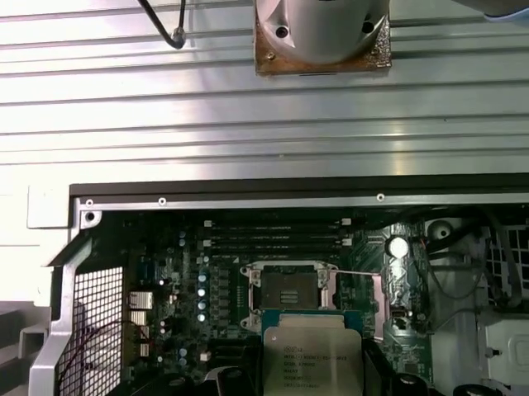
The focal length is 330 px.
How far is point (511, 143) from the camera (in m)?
0.363
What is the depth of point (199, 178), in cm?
38.4
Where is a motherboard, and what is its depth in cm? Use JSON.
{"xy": [212, 272], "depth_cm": 35.0}
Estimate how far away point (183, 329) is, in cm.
34.7
